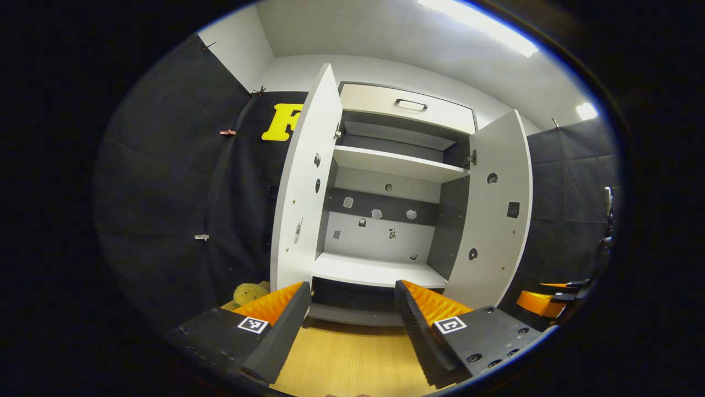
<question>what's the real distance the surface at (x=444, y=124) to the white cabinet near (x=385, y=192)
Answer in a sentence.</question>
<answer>Between the surface at (x=444, y=124) and the white cabinet near (x=385, y=192), the distance is 0.44 m.</answer>
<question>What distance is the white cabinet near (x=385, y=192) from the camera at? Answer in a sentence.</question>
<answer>Relative to the camera, the white cabinet near (x=385, y=192) sits at a depth of 0.82 m.</answer>
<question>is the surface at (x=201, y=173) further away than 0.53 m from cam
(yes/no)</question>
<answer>Yes</answer>
